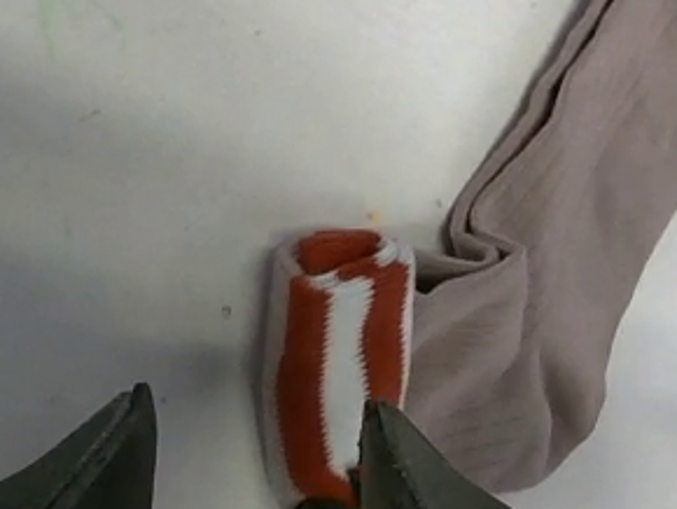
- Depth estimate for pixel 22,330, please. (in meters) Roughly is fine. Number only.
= 0.16
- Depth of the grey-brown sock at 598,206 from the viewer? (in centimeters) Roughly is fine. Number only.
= 28
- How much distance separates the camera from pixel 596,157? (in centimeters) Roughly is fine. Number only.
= 27
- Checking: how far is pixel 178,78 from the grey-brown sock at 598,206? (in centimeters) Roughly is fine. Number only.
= 15
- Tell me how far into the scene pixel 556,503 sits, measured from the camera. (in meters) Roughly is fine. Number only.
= 0.30
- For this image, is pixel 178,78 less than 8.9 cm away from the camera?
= no
